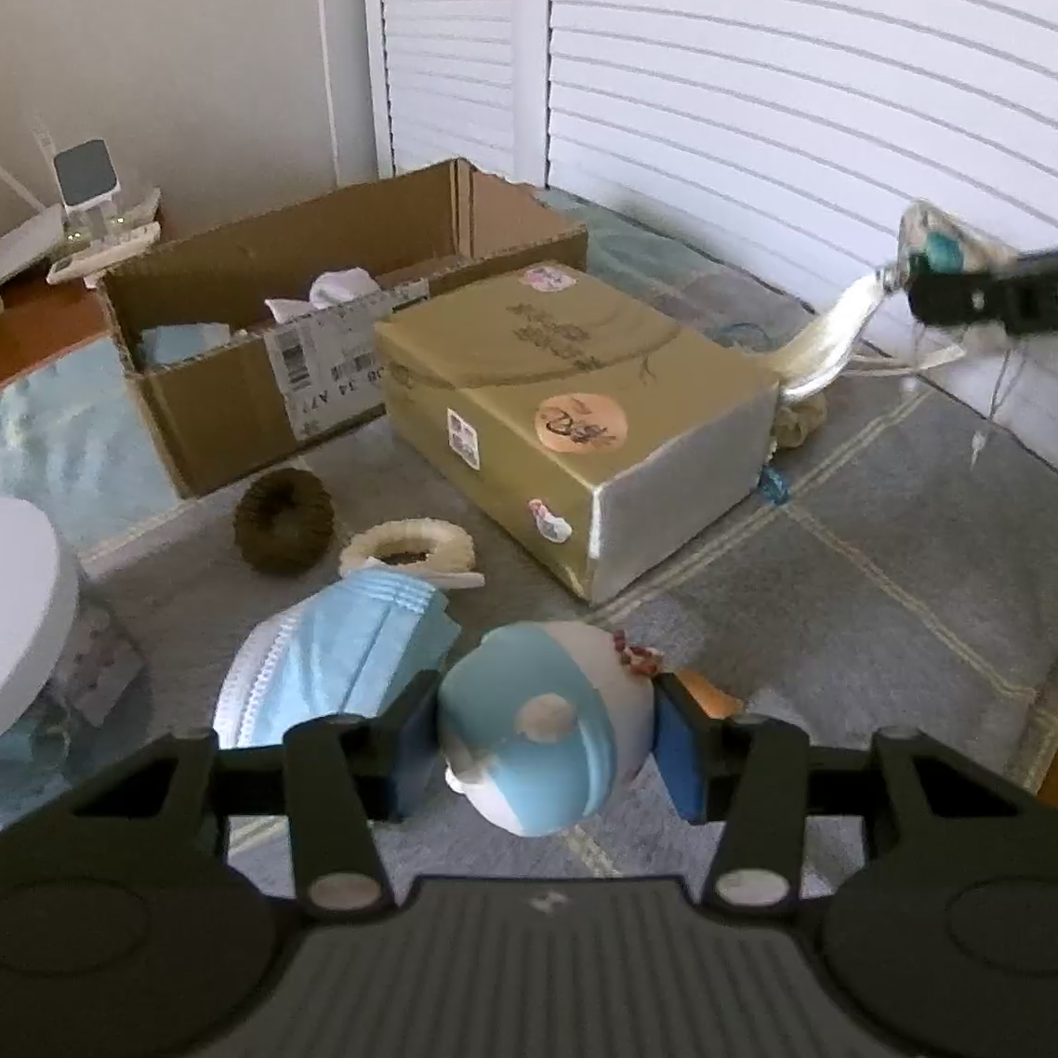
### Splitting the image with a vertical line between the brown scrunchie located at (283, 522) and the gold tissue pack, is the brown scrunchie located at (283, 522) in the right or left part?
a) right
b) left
b

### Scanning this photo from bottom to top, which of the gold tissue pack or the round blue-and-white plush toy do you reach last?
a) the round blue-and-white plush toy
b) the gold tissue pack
b

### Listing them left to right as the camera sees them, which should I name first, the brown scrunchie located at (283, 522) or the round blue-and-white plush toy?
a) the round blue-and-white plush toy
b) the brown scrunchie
b

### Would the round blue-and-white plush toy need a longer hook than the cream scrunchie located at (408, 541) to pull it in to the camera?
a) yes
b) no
b

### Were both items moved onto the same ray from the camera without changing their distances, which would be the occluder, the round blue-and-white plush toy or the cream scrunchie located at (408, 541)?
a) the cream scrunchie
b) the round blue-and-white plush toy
b

